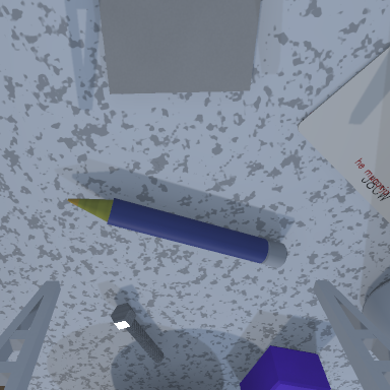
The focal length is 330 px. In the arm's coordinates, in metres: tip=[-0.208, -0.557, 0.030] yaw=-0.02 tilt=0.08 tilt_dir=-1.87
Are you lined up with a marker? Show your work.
Marker: pixel (185, 231)
Where the gripper would land: (184, 238)
Gap right in the picture: about 0.000 m
Gap up in the picture: about 0.004 m
Picture right, in the arm's axes = (cos(yaw), sin(yaw)) = (cos(-0.02), sin(-0.02)) = (1.000, -0.020)
Picture up, in the arm's axes = (-sin(yaw), cos(yaw)) = (0.020, 1.000)
Move = gap right * picture right + gap up * picture up = 0.000 * (1.000, -0.020) + 0.004 * (0.020, 1.000) = (0.000, 0.004) m
New position = tip + move = (-0.208, -0.557) + (0.000, 0.004) = (-0.208, -0.553) m
Distance to move = sqrt(0.000^2 + 0.004^2) = 0.004 m
Lined up (within 0.02 m)? 0.004 < 0.02, so yes
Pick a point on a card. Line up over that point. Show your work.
Card: pixel (379, 131)
Where the gripper would land: (184, 238)
Gap right in the picture: about 0.077 m
Gap up in the picture: about 0.049 m
Picture right, in the arm's axes = (cos(yaw), sin(yaw)) = (cos(-0.02), sin(-0.02)) = (1.000, -0.020)
Picture up, in the arm's axes = (-sin(yaw), cos(yaw)) = (0.020, 1.000)
Move = gap right * picture right + gap up * picture up = 0.077 * (1.000, -0.020) + 0.049 * (0.020, 1.000) = (0.078, 0.047) m
New position = tip + move = (-0.208, -0.557) + (0.078, 0.047) = (-0.130, -0.510) m
Distance to move = sqrt(0.078^2 + 0.047^2) = 0.091 m
Already lined up (within 0.02 m)? 0.091 >= 0.02, so no
